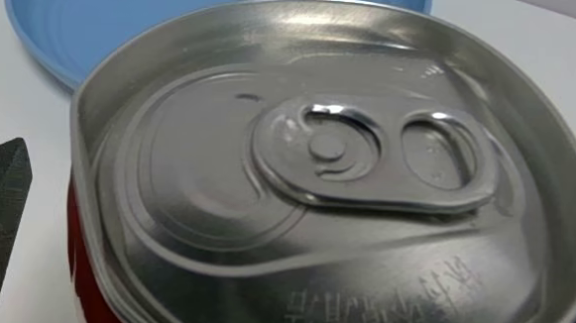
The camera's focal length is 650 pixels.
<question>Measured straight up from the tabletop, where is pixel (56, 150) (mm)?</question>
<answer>~0 mm</answer>
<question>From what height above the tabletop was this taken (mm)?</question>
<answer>~200 mm</answer>
